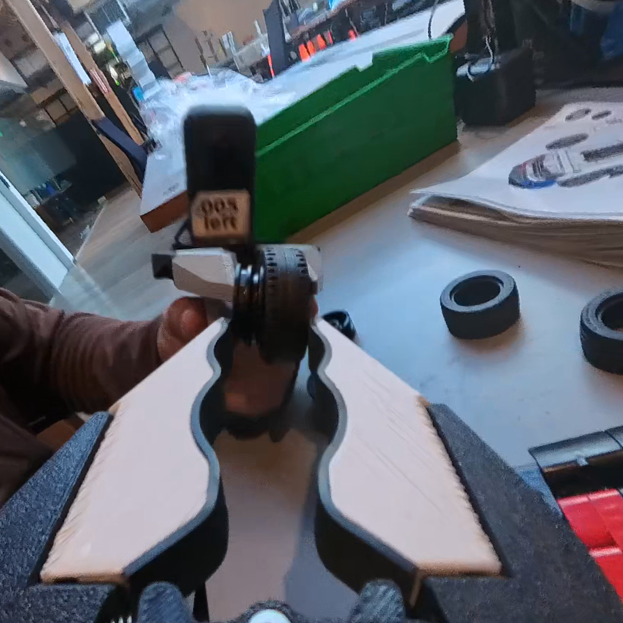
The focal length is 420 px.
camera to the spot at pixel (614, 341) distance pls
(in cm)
20.5 cm.
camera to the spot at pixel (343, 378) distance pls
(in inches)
4.1 in.
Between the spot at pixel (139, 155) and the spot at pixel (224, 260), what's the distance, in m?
3.380 m.
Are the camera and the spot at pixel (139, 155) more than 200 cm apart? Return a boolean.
True
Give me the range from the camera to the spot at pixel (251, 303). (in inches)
5.7 in.
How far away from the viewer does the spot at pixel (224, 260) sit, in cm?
16.8 cm.
